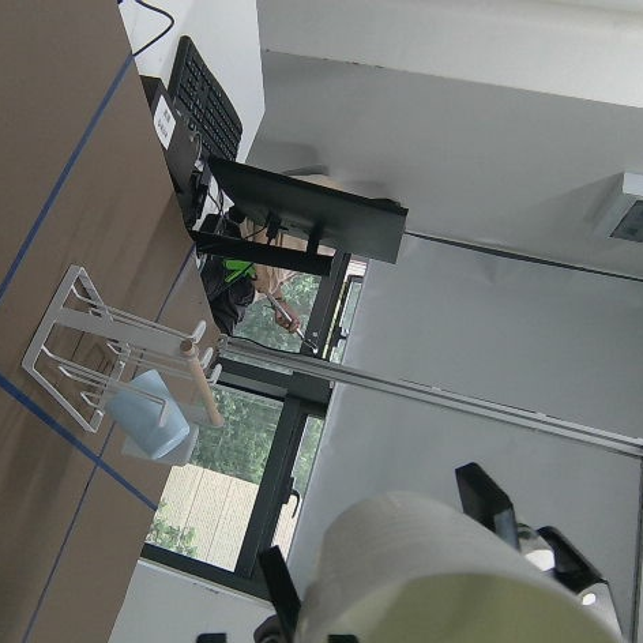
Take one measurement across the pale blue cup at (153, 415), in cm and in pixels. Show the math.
Actual size ≈ 8.2 cm
Edges: (131, 391), (179, 444)
Apparent size = √((179 − 131)² + (444 − 391)²) = 72 px
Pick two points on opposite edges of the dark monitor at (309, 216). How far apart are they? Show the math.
Actual size ≈ 30.6 cm
Edges: (230, 197), (400, 239)
Apparent size = √((400 − 230)² + (239 − 197)²) = 175 px
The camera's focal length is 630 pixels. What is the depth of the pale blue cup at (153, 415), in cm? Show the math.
Depth = focal length × actual size ÷ apparent size = 630 × 8.2 ÷ 72 = 71.8 cm
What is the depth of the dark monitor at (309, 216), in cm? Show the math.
Depth = focal length × actual size ÷ apparent size = 630 × 30.6 ÷ 175 = 110.2 cm
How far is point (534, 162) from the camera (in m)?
2.333
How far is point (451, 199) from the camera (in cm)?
267.5
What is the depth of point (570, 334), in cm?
270.2
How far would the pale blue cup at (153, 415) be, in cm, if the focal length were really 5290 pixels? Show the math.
Depth = focal length × actual size ÷ apparent size = 5290 × 8.2 ÷ 72 = 602.5 cm
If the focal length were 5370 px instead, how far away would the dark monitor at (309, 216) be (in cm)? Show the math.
Depth = focal length × actual size ÷ apparent size = 5370 × 30.6 ÷ 175 = 939.0 cm
